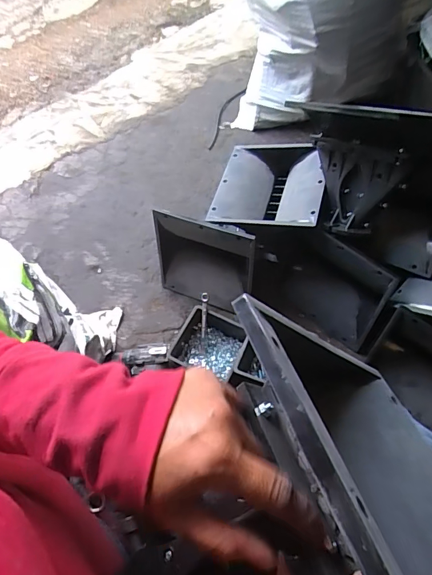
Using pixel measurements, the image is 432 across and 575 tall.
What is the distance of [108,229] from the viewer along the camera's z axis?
1128 mm

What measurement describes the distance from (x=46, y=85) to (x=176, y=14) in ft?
2.81

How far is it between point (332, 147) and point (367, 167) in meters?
0.09

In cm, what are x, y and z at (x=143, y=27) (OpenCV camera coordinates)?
(-36.9, -133.0, 209.4)

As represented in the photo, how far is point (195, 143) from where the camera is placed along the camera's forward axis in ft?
4.34

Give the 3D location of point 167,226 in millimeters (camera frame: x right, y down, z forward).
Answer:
(-108, -134, 902)

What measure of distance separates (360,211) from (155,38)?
171.0 centimetres

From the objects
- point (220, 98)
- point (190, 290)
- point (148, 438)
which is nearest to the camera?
point (148, 438)

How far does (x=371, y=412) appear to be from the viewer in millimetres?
339

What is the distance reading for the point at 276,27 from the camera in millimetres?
1108

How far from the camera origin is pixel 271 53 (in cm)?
115.7

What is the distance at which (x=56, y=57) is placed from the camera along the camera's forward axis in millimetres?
1932

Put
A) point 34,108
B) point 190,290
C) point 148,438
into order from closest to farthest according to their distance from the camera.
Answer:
point 148,438
point 190,290
point 34,108

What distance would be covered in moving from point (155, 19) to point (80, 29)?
407 millimetres

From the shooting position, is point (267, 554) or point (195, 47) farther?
point (195, 47)

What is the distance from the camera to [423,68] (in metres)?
1.06

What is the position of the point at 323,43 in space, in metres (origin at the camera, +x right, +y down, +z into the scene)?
(0.280, -0.637, 1.067)

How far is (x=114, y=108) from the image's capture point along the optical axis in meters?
1.51

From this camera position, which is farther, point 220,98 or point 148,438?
point 220,98

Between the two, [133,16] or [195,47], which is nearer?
[195,47]

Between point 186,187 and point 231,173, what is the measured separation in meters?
0.30

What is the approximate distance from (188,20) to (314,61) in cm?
133.7

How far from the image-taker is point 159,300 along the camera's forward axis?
1.01m
